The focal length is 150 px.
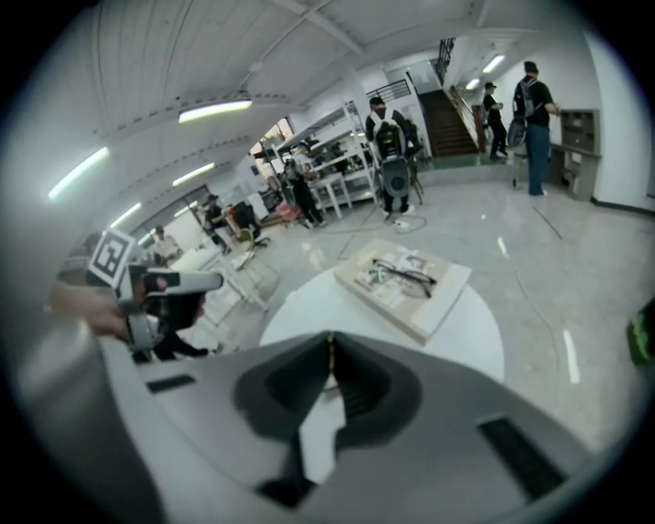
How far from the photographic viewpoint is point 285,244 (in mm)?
2969

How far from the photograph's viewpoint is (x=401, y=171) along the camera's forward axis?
1587 millimetres

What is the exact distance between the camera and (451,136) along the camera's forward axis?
2849 mm

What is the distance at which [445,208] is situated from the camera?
1.734m

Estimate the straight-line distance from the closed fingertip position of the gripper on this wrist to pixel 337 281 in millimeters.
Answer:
311

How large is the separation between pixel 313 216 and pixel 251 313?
1.849m

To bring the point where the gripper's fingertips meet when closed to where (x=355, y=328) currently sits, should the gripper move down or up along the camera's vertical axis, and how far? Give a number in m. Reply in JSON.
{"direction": "down", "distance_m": 0.091}

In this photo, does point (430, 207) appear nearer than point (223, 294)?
Yes

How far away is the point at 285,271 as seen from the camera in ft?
6.799

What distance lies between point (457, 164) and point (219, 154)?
5861mm

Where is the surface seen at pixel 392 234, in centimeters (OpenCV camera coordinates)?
(69.7, -26.1, 171.3)

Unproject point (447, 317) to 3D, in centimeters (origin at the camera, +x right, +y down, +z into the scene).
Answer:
(20.3, 10.7, 22.3)

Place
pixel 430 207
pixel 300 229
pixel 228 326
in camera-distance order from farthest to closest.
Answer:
pixel 300 229, pixel 430 207, pixel 228 326

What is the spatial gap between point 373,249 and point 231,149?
5353 mm

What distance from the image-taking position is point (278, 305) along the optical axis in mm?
1558

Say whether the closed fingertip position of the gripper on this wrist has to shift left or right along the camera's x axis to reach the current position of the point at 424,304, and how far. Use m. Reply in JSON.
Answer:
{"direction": "right", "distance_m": 0.162}

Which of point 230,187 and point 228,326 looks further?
point 230,187

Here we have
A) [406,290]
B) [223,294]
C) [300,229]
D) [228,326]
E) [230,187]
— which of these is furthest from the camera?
[230,187]

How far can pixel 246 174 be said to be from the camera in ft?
17.118

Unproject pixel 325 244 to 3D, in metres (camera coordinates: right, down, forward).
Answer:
(-0.102, -0.192, 2.222)

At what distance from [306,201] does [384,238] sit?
4.833ft

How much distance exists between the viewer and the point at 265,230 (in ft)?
15.623

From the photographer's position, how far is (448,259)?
1.102 metres

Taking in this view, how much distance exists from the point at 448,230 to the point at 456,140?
385.5 cm

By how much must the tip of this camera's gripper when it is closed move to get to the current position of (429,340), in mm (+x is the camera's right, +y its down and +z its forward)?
(163, 82, 100)

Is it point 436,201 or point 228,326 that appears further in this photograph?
point 436,201

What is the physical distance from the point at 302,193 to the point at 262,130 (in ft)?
10.449
